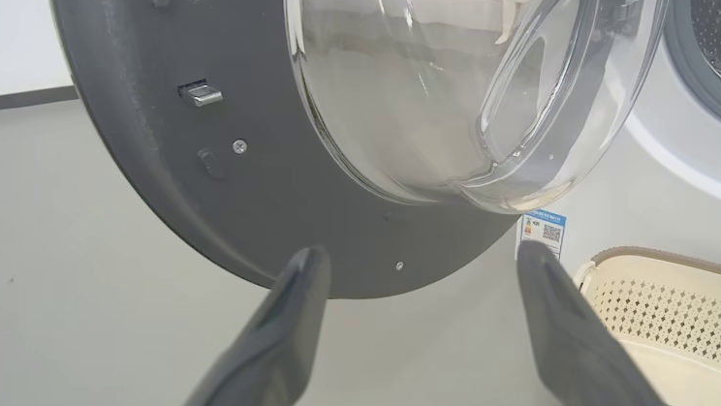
When you look at this picture and think about how far things are from the camera, which would you say is nearer, the spot at (x=378, y=365) or the spot at (x=121, y=13)?
[1] the spot at (x=121, y=13) [2] the spot at (x=378, y=365)
[1]

The spot at (x=509, y=258) to the spot at (x=325, y=91), how far?
[1] 58 cm [2] 29 cm [3] 7 cm [4] 14 cm
[1]

what is distance of the spot at (x=235, y=201) to the camera
[1] 24 cm [2] 141 cm [3] 43 cm [4] 78 cm
[1]

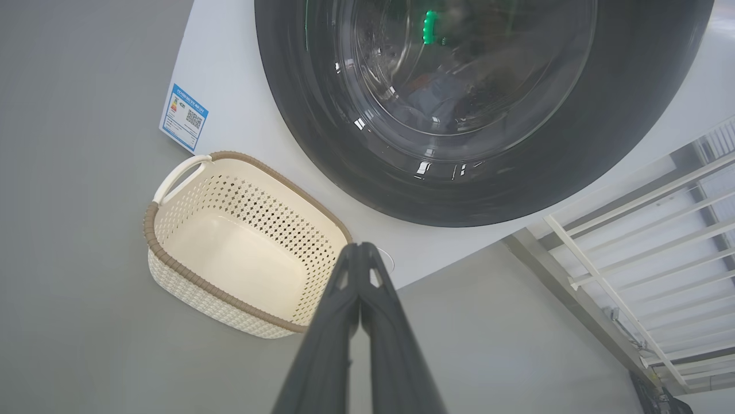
When you look at this picture and think about how far things are from the camera, which would you say is nearer, the clothes at (x=437, y=98) or the spot at (x=318, y=195)?
[1] the spot at (x=318, y=195) [2] the clothes at (x=437, y=98)
[2]

The spot at (x=420, y=319) to the white railing at (x=632, y=230), how far?
[1] 121 cm [2] 174 cm
[1]

what is distance of the white railing at (x=632, y=230) to the camera
[1] 124 cm [2] 238 cm
[1]

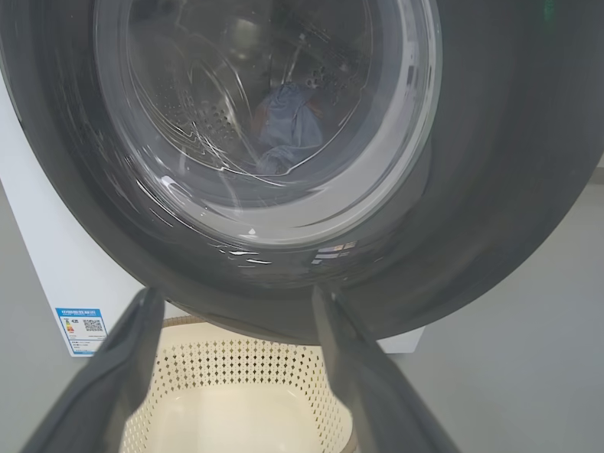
When you look at this picture and think about how far things are from the camera, which would you say is nearer, the spot at (x=510, y=248) or the spot at (x=14, y=395)?
[1] the spot at (x=14, y=395) [2] the spot at (x=510, y=248)
[2]

The spot at (x=14, y=395) to the spot at (x=17, y=431), how far?
[1] 3 cm [2] 1 cm [3] 6 cm [4] 2 cm
[3]

what is distance of the spot at (x=63, y=223) to the camera
[1] 41 cm [2] 70 cm [3] 118 cm [4] 201 cm
[1]

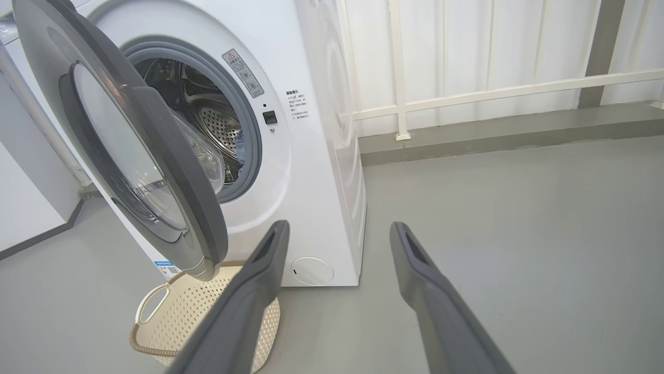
When you look at this picture and think about how far things are from the camera, which would you say is nearer, the spot at (x=478, y=245) or the white railing at (x=467, y=93)?
[1] the spot at (x=478, y=245) [2] the white railing at (x=467, y=93)
[1]

The machine at (x=322, y=103) to the white railing at (x=467, y=93), how far?
[1] 22 cm [2] 97 cm [3] 10 cm [4] 46 cm
[2]

what is distance of the spot at (x=309, y=154) to the camera
[1] 45 cm [2] 99 cm [3] 215 cm
[1]

